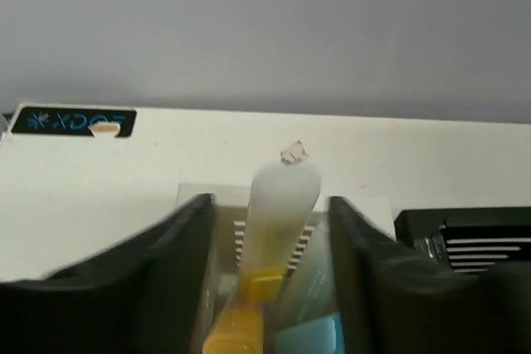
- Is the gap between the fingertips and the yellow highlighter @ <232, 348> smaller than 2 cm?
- no
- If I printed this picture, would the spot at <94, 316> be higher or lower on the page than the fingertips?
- lower
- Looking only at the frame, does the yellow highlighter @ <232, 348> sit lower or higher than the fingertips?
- lower
